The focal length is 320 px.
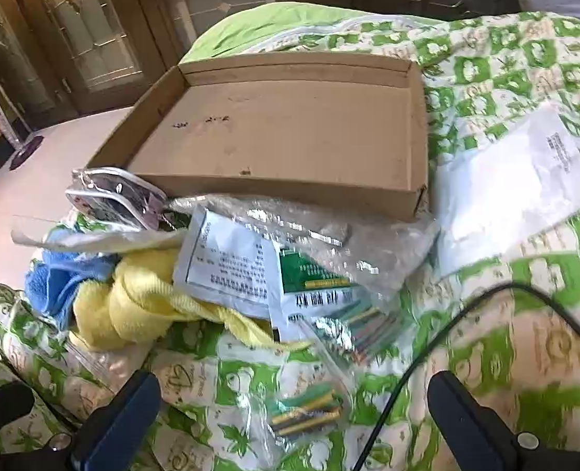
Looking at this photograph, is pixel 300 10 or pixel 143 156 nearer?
pixel 143 156

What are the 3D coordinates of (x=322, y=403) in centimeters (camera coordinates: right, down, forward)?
(1.9, 9.9, 17.2)

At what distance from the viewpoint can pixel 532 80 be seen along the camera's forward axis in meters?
0.24

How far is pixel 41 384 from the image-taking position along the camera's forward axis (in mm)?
175

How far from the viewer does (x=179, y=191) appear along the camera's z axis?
0.25m

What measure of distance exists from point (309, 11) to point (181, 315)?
471mm

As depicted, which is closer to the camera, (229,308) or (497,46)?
(229,308)

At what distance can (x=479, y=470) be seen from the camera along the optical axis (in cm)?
5.5

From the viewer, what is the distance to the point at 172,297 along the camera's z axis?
6.72 inches

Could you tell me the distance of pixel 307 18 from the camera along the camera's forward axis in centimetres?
41.3

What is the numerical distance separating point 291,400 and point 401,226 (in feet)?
0.45

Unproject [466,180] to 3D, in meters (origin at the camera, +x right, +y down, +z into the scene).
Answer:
(0.137, -0.047, 0.222)

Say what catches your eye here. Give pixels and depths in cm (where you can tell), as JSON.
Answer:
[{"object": "white paper", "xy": [516, 183], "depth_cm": 17.8}, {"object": "black cable", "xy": [402, 381]}, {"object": "green quilt", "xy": [558, 266], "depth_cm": 12.5}]

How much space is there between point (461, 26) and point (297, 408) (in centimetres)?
41.3

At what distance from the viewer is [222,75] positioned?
370mm

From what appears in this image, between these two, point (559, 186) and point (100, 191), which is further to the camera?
point (100, 191)

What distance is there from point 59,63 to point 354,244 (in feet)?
6.59

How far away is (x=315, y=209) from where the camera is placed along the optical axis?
0.678ft
